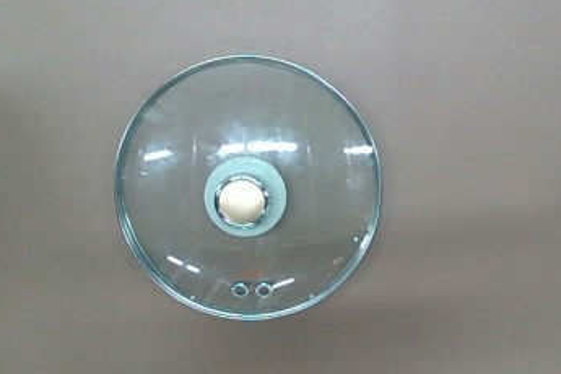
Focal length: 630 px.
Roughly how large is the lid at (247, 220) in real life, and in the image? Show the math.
True size ≈ 24.0 cm
Opposite edges: (247, 56), (247, 319)
Size in the image = 319 − 56 = 263 px
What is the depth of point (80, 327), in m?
0.58
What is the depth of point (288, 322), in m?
0.59
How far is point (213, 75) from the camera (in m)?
0.56
